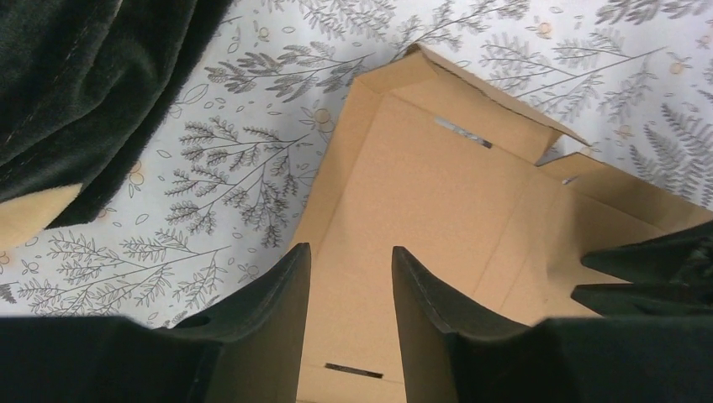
Must the end effector translate rightward to align with the box at (499, 218)? Return a boolean. True
How far to the left or right of where the gripper is pointing is the black plush blanket at (100, 56)? A rough figure will do. Left 0.14 m
Would moving the gripper 0.2 m in its pointing direction leave it still before the black plush blanket at (100, 56)? Return a boolean. False
Suppose you drive the end effector forward by 0.04 m. Would you still come up short of the box at (499, 218)? Return a boolean. True
